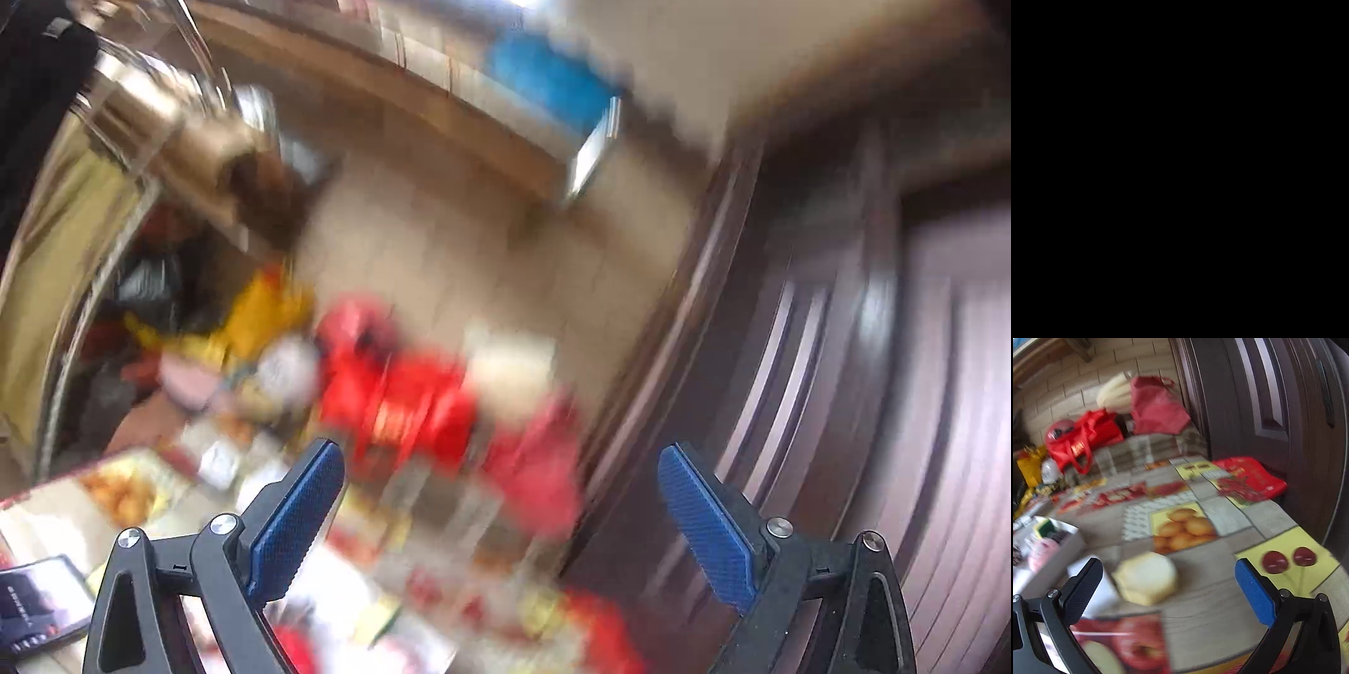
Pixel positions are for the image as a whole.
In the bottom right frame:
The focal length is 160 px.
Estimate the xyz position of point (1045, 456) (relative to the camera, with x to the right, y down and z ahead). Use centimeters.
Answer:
(-89.7, -35.6, 74.6)

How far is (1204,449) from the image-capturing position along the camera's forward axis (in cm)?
73.4

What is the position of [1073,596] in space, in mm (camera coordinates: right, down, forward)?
(-56, 48, 60)

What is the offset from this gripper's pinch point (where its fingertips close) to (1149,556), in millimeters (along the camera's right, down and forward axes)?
(-29, 19, 59)

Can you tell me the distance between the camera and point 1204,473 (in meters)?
0.46

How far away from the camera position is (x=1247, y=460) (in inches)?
27.00

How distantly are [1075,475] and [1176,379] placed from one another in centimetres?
87.1

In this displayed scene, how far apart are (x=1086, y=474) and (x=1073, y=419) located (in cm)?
42.5

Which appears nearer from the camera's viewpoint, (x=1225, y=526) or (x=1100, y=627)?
(x=1100, y=627)

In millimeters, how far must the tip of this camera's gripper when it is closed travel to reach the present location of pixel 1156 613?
73

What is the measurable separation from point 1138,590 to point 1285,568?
173 millimetres

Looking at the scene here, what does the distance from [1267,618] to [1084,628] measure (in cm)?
18.6

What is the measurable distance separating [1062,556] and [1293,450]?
0.68m

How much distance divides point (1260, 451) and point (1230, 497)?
1.503 feet

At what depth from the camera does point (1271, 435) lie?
0.52 metres

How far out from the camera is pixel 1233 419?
26.59 inches

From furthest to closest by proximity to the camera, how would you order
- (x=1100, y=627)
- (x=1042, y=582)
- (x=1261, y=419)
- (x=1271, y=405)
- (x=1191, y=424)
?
(x=1191, y=424), (x=1261, y=419), (x=1271, y=405), (x=1042, y=582), (x=1100, y=627)

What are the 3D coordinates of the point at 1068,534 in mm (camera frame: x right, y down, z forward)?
(-217, 53, 248)

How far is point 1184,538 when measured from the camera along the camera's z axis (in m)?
0.24

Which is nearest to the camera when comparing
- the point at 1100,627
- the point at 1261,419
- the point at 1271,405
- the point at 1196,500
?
the point at 1100,627

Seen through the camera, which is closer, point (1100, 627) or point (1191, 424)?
point (1100, 627)

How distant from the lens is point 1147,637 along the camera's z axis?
11.3cm

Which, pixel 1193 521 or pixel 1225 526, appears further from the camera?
pixel 1193 521

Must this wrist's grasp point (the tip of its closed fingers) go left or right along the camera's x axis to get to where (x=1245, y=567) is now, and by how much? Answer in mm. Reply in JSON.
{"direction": "right", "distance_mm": 53}

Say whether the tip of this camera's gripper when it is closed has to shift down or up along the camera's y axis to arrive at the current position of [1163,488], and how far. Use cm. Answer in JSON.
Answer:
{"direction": "up", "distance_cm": 8.7}

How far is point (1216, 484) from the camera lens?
38.3cm

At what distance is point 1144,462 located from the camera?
0.73m
